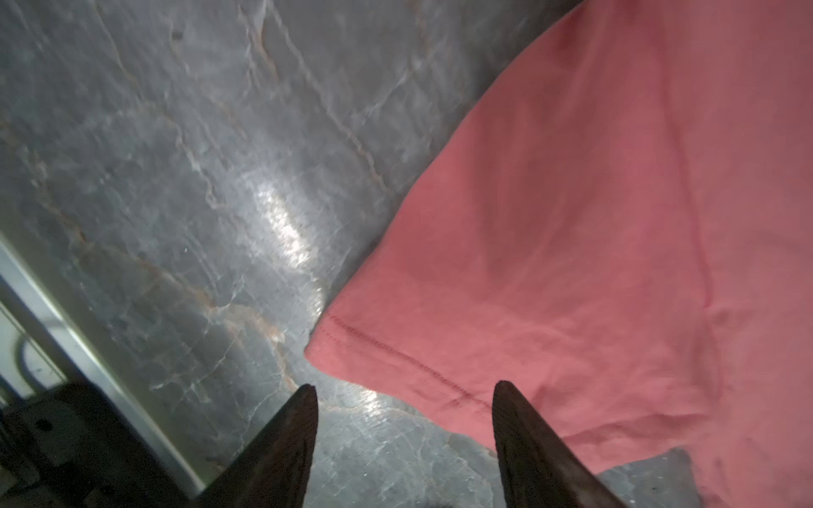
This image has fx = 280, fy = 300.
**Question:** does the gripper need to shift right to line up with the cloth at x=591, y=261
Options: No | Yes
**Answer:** Yes

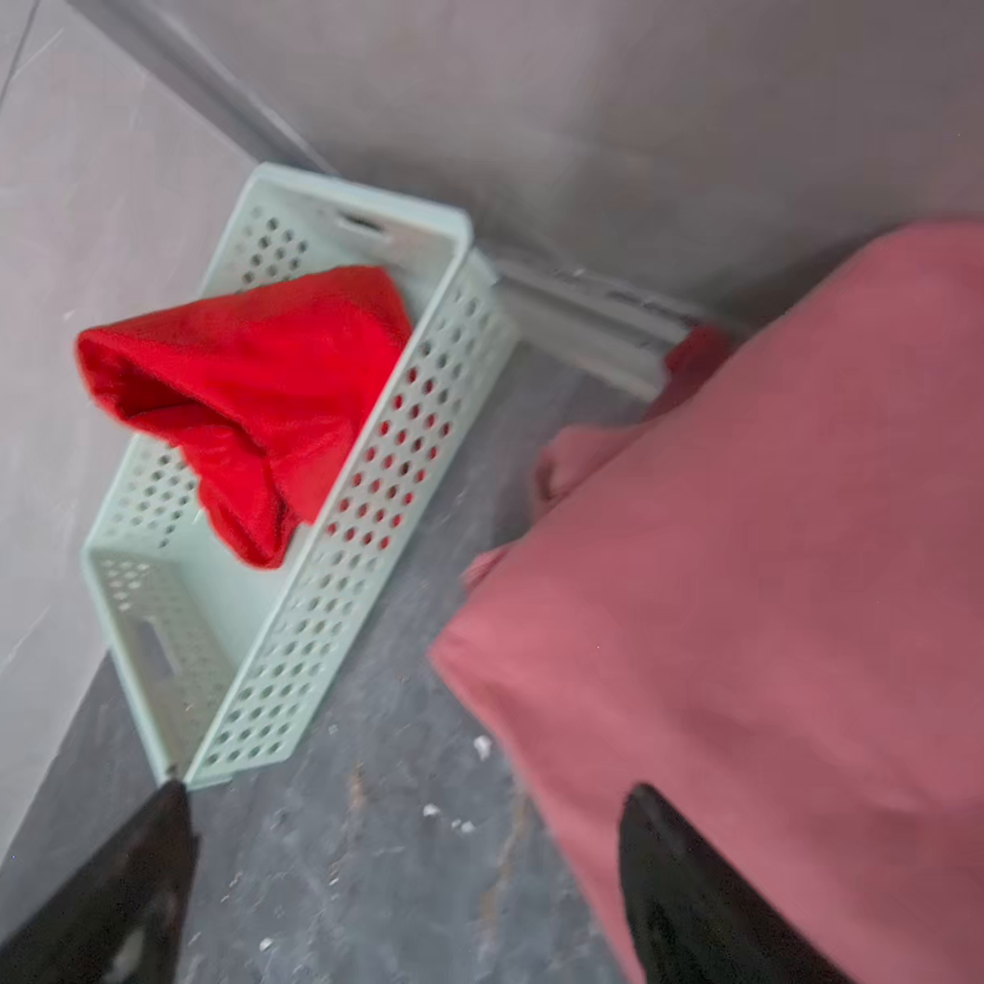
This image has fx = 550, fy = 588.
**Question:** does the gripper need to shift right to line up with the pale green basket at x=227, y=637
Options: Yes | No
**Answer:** No

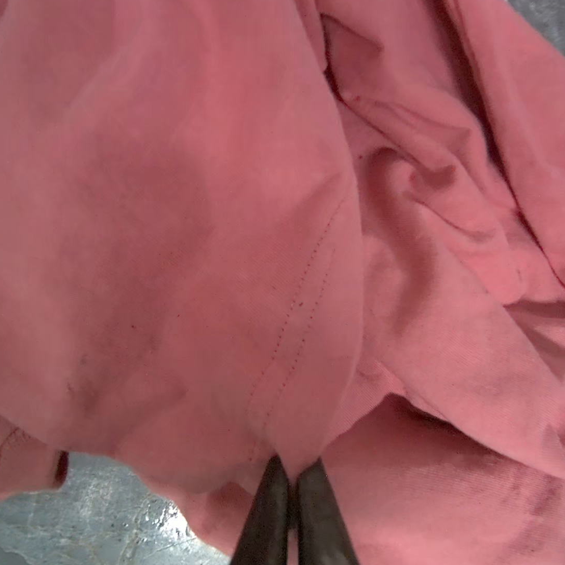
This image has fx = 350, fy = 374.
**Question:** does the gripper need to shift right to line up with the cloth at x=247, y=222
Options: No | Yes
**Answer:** No

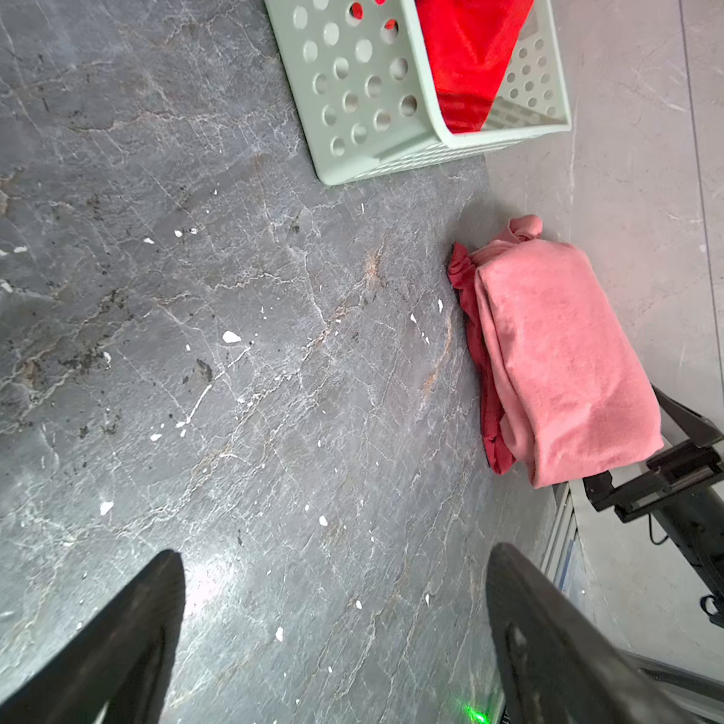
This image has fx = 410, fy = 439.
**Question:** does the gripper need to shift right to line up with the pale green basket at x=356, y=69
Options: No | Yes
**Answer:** Yes

